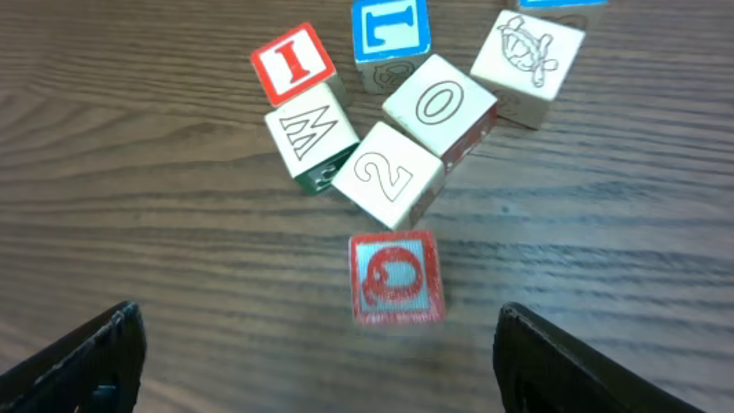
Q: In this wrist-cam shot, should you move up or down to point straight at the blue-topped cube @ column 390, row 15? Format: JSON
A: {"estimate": "up"}
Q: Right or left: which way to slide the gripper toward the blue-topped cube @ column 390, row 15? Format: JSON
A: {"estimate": "right"}
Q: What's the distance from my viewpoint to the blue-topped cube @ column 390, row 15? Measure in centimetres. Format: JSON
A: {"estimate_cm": 17.9}
